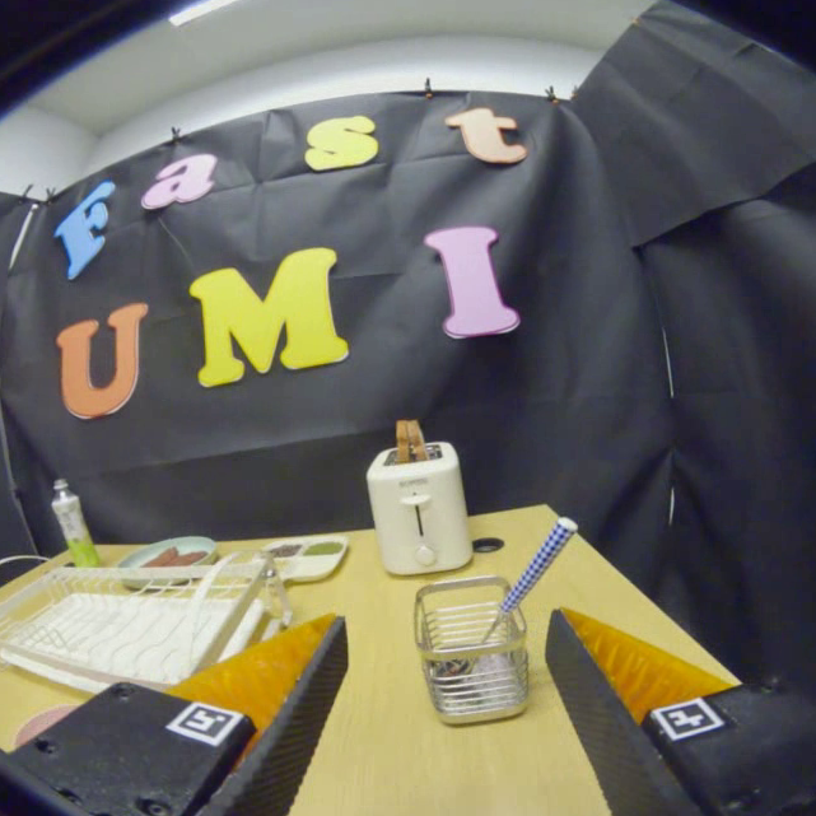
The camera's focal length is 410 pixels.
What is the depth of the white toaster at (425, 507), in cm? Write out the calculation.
Actual span ≈ 12.0 cm
Edges: (373, 517), (465, 501)
Span in pixels = √((465 − 373)² + (517 − 501)²) = 93 px
Distance from the camera = focal length × actual span / span in pixels = 410 × 12.0 / 93 = 52.9 cm
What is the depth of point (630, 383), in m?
0.833
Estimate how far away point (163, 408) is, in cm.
75.7
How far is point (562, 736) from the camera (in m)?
0.211
